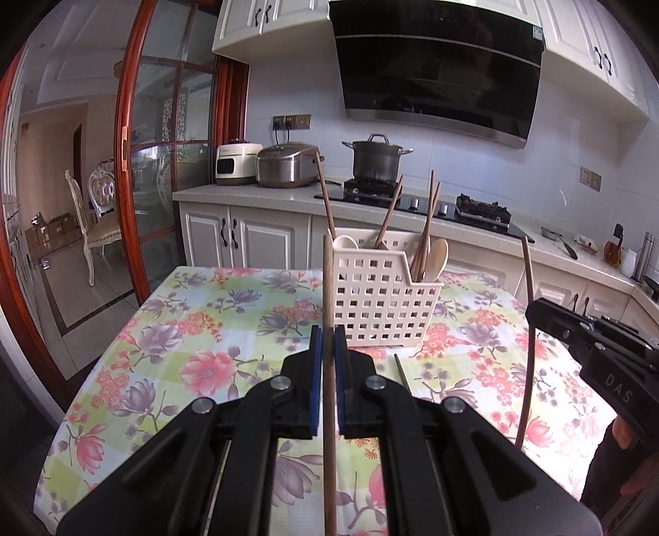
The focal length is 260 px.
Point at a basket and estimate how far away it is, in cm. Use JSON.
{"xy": [381, 308], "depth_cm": 31.4}
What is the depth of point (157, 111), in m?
0.928
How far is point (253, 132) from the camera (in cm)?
142.9
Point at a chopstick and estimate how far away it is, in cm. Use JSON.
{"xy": [385, 224], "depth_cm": 34.6}
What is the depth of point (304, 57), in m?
1.105
